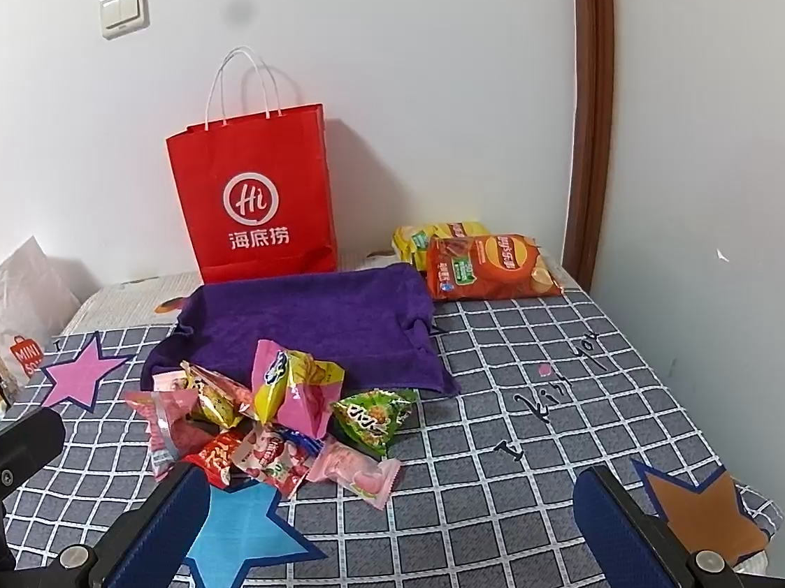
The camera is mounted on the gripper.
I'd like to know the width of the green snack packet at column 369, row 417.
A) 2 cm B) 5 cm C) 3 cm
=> B
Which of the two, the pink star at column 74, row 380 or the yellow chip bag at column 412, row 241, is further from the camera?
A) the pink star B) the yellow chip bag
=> B
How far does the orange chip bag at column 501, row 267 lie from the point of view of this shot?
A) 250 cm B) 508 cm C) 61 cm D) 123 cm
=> C
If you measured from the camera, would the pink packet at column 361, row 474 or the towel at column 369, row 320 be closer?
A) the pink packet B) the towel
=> A
